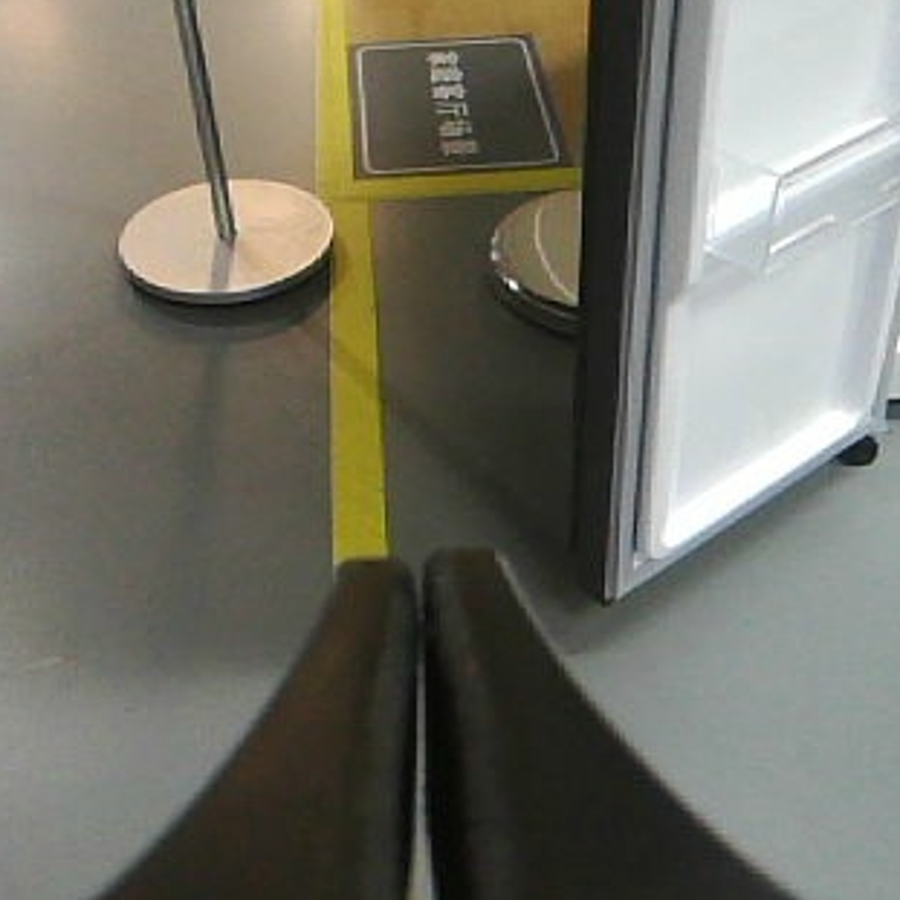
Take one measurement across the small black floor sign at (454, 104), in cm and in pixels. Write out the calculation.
Actual span ≈ 28.8 cm
Edges: (356, 110), (547, 99)
Apparent span = √((547 − 356)² + (110 − 99)²) = 191 px
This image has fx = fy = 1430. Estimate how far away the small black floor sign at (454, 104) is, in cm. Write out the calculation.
Depth = focal length × actual span ÷ apparent span = 1430 × 28.8 ÷ 191 = 215.6 cm
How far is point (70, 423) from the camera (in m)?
1.56
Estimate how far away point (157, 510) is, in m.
1.44
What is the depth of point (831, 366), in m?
1.32
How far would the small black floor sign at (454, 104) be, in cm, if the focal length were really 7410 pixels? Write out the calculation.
Depth = focal length × actual span ÷ apparent span = 7410 × 28.8 ÷ 191 = 1117.3 cm
